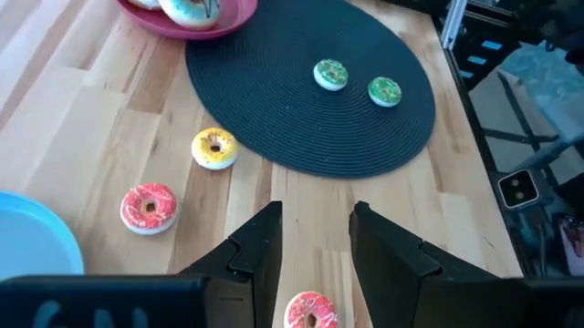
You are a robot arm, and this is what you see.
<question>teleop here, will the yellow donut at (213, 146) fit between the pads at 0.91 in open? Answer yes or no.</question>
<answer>No</answer>
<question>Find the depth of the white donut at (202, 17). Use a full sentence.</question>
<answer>The camera sees the white donut at (202, 17) at a depth of 15.0 in.</answer>
